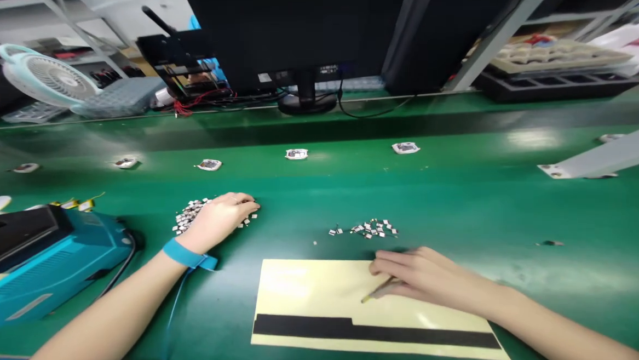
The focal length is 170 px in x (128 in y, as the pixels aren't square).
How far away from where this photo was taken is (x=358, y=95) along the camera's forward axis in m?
0.602

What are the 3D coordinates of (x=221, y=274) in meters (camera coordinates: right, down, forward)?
(-0.145, 0.185, 0.233)

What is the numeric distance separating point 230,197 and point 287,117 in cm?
53.3

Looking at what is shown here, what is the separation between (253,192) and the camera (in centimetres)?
33.0

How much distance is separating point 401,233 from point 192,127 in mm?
852

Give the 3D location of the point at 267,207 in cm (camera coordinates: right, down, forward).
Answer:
(-9.7, 6.7, 30.4)

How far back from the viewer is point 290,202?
0.309 meters

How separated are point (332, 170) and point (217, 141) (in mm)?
644

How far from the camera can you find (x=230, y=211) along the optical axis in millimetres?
229

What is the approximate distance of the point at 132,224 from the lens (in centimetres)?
27.0

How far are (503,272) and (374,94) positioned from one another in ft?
2.144

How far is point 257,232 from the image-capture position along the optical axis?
27.7cm

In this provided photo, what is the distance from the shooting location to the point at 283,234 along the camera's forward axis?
0.275m

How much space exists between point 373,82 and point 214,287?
826 mm

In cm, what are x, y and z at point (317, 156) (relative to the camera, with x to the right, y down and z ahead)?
(-0.7, -7.5, 41.4)

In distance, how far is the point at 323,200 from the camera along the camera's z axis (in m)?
0.312

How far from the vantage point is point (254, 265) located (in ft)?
0.793
